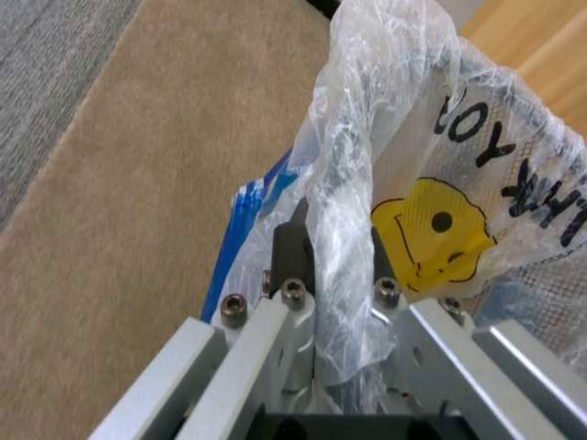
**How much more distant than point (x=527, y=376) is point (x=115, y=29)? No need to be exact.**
0.47 m

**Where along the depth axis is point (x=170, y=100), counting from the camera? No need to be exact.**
0.54 m

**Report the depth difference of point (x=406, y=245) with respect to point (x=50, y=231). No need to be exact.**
-0.16 m

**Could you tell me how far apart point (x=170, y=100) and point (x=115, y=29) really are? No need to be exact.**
0.14 m

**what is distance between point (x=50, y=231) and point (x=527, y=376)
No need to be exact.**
0.50 m

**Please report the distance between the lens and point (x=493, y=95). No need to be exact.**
0.16 m

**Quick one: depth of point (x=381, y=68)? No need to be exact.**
0.13 m

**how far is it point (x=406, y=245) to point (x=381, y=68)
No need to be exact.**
0.13 m

